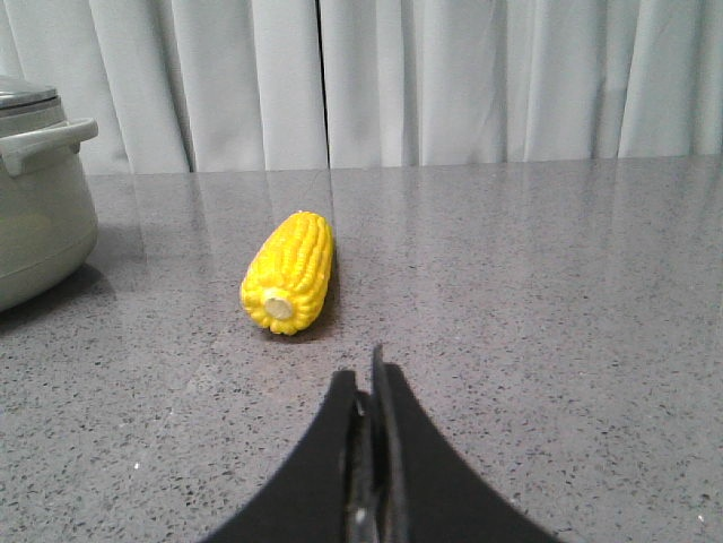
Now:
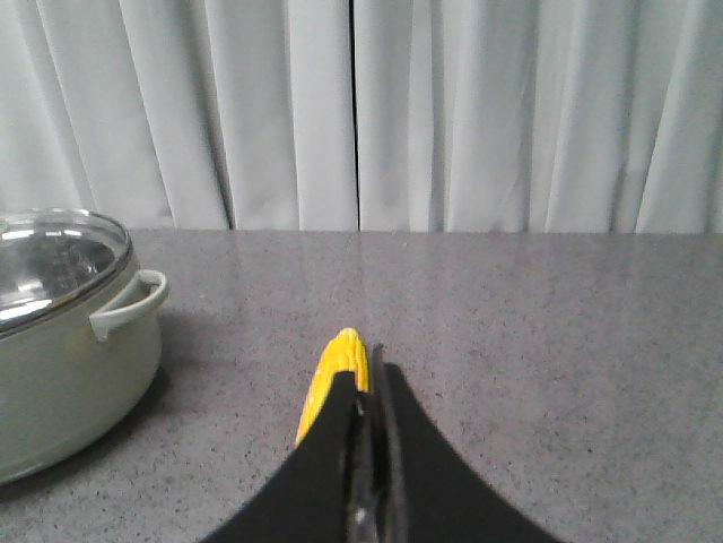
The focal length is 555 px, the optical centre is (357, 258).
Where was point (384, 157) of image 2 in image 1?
[353, 83]
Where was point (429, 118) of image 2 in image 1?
[398, 35]
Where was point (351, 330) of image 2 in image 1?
[314, 214]
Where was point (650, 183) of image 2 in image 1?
[630, 101]
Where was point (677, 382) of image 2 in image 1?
[676, 248]
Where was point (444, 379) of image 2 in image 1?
[418, 257]
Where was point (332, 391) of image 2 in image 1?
on the gripper
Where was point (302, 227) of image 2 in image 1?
[268, 167]
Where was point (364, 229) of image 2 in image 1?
[334, 166]
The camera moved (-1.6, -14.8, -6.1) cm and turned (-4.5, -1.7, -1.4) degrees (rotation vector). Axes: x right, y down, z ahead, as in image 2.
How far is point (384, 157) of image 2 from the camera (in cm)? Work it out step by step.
Same point in image 1: (353, 83)
Lens distortion: small
With the camera's turn undone = (353, 83) rotated by (4.5, 1.7, 1.4) degrees = (375, 34)
Shift in y = 34 - 157 = -123 px
Pixels from centre = 34 - 258 = -224 px
Depth = (focal length * move down - pixels from centre * move ahead) / shift = (555 * (-14.8) - (-224) * (-6.1)) / (-123) = (-8214 - 1366.4) / (-123) = -9580.4 / (-123) = 77.9 cm
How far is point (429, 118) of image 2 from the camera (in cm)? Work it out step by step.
Same point in image 1: (398, 35)
Lens distortion: small
With the camera's turn undone = (398, 35) rotated by (4.5, 1.7, 1.4) degrees = (423, -17)
Shift in y = -17 - 118 = -135 px
Pixels from centre = -17 - 258 = -275 px
Depth = (focal length * move down - pixels from centre * move ahead) / shift = (555 * (-14.8) - (-275) * (-6.1)) / (-135) = (-8214 - 1677.5) / (-135) = -9891.5 / (-135) = 73.3 cm
